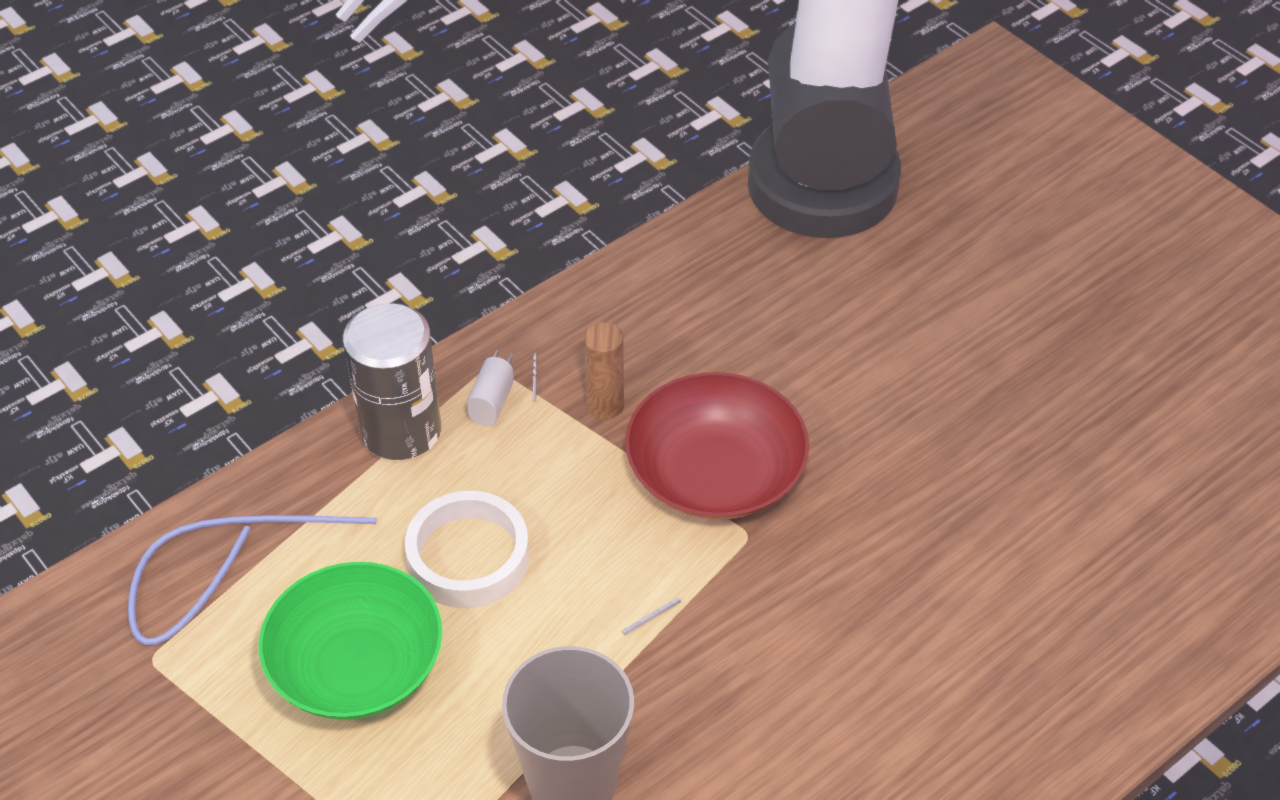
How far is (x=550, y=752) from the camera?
135.7 cm

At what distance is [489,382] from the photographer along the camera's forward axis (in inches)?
60.49

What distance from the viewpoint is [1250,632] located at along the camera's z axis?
142.7cm

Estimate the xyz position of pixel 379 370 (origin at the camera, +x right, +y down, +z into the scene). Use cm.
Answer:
(-19.7, -2.2, 144.1)

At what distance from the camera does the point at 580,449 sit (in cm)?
153.8

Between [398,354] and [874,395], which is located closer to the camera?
[398,354]

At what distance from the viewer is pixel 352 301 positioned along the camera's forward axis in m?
2.720

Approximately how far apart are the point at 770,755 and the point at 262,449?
48.7 cm

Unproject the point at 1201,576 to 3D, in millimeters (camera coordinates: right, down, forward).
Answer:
(431, 135, 1460)

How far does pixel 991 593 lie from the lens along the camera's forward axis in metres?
1.450

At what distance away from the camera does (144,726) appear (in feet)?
4.514

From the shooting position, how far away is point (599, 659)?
4.219 ft

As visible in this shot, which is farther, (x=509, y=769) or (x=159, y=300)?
(x=159, y=300)

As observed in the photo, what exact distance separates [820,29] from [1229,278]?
0.430 m

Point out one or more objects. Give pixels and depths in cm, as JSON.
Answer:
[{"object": "bowl", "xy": [717, 445], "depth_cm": 153.5}]

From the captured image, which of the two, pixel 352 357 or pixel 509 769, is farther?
pixel 352 357

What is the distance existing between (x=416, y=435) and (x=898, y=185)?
19.93 inches

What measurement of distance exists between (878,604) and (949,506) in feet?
0.369
